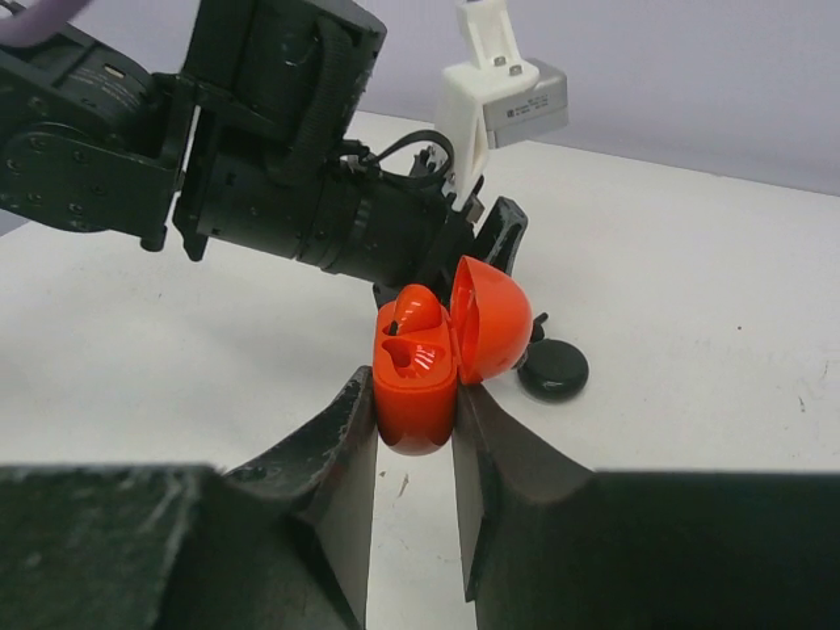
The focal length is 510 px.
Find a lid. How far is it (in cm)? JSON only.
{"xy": [491, 315], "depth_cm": 11.6}
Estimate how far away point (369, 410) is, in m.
0.12
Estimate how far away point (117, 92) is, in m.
0.20
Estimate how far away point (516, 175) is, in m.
0.59
